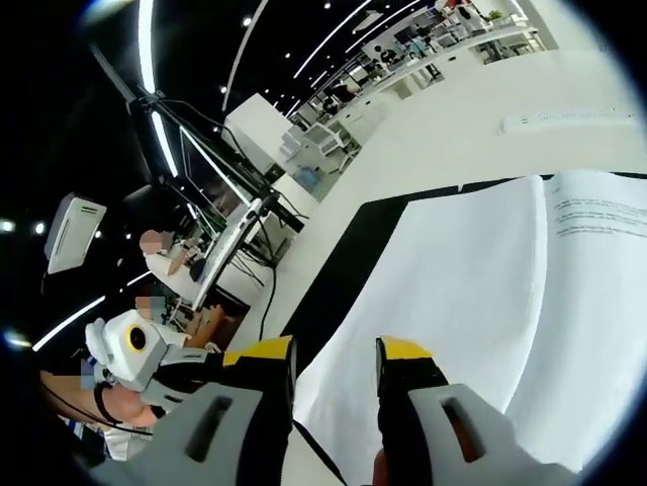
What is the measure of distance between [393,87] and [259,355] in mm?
2917

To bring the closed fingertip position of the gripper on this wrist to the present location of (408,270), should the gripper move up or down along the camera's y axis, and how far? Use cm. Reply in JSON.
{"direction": "up", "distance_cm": 3.9}

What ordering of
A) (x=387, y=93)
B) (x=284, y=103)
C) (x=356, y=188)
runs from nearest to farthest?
(x=356, y=188)
(x=387, y=93)
(x=284, y=103)

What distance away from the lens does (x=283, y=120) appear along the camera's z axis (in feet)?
12.95

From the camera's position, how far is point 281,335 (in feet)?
0.95

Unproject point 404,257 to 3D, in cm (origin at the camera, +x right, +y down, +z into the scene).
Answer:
(7.7, 1.1, 21.7)

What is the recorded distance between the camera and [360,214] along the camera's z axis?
357 millimetres

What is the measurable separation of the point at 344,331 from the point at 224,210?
530mm

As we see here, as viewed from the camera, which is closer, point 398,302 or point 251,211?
point 398,302

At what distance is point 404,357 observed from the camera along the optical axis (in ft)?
0.30

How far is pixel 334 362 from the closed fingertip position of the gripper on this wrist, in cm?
8.3

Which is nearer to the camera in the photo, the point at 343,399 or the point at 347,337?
the point at 343,399

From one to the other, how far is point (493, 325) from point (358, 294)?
0.501 ft

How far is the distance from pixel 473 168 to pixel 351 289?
0.717 ft

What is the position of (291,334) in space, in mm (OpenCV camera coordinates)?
(-55, 120, 274)

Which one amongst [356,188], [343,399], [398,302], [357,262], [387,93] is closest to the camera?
[343,399]

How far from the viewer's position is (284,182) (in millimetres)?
1883

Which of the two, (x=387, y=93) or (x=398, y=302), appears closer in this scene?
(x=398, y=302)

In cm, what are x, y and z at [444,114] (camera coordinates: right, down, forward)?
(25.6, -30.2, 36.8)

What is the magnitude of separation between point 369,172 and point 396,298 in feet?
1.10

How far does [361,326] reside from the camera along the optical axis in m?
0.20

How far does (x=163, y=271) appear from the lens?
5.235ft

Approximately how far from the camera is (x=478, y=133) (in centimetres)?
24.2

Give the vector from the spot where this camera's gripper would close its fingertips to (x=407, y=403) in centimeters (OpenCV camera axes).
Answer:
(2.4, -0.4, -6.6)

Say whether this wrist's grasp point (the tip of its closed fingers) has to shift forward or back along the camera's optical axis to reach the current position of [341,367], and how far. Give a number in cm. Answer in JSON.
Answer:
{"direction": "forward", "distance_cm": 5.5}

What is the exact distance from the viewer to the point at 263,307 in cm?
40.2

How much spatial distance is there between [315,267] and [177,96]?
387.3cm
